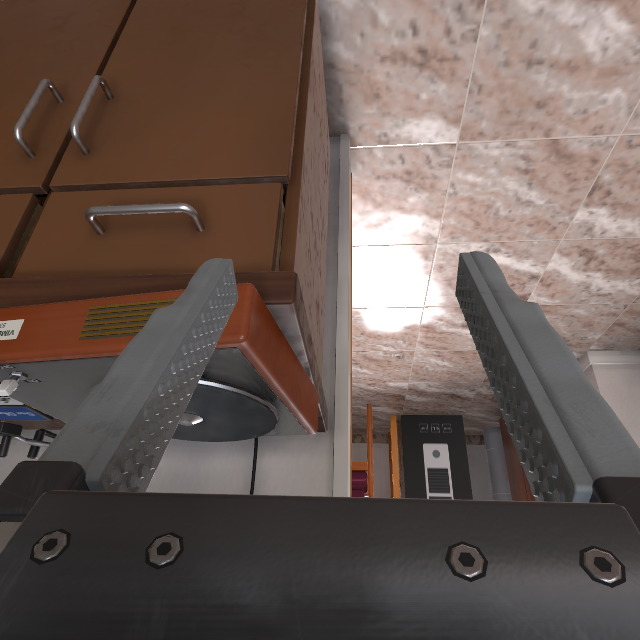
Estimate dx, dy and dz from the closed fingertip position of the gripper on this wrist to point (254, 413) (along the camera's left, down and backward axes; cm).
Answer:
(7.9, 11.6, -31.7)

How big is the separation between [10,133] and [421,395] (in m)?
2.490

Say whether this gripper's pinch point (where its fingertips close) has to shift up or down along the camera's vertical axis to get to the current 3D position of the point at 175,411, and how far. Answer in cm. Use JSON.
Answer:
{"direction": "down", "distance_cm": 3.9}

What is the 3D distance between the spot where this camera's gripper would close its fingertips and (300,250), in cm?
39.5

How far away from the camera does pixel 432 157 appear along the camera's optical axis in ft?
4.104

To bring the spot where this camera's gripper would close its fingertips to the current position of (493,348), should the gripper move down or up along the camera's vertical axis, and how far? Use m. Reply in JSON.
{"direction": "down", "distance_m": 0.024}

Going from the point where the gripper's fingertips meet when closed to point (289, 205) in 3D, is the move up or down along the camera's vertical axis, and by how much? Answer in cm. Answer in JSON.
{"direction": "up", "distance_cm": 12.2}

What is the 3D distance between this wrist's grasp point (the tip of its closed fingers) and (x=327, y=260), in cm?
83.7

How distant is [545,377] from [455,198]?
1.385 m

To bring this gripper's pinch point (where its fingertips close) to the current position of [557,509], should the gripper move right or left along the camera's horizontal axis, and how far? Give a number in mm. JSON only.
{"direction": "right", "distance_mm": 22}

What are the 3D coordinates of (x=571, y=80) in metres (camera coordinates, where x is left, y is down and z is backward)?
(-0.582, -0.554, -1.050)

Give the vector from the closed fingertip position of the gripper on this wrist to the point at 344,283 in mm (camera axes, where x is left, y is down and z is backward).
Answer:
(-43, -60, -784)

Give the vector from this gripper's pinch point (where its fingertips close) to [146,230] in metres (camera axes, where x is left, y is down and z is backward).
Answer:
(0.210, -0.088, -0.359)

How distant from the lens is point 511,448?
276.2cm

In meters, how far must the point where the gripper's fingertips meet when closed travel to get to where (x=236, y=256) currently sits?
0.346

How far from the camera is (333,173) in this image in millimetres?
1134

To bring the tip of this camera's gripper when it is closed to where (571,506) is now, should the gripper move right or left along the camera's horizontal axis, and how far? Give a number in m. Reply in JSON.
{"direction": "right", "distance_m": 0.024}

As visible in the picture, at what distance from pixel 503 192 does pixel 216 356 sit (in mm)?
1220

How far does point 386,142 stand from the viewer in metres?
1.214

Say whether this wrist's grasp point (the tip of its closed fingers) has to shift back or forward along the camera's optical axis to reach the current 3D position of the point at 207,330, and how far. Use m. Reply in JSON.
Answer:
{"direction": "back", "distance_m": 0.030}
